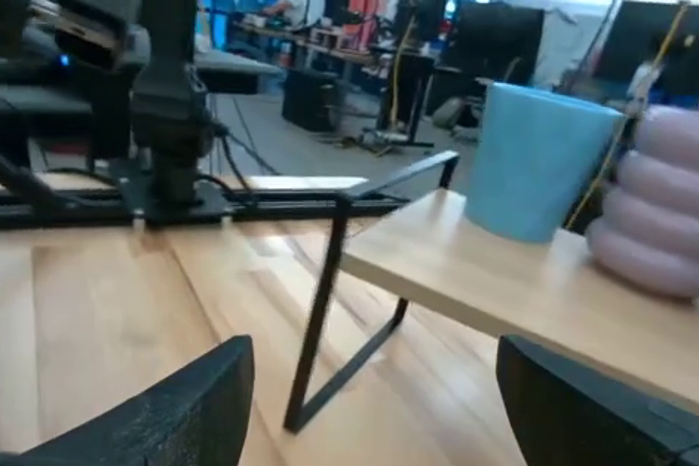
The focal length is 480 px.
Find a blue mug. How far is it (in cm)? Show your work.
Position in the image: (549, 132)
Edges: (522, 241), (556, 95)
Apparent size = √((556 - 522)² + (241 - 95)²) = 150 px
Actual size ≈ 10.1 cm
Distance from the camera = focal length · actual size / apparent size = 480 · 10.1 / 150 = 32.3 cm
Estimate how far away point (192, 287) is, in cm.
48.7
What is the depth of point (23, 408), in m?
0.315
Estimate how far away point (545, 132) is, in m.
0.312
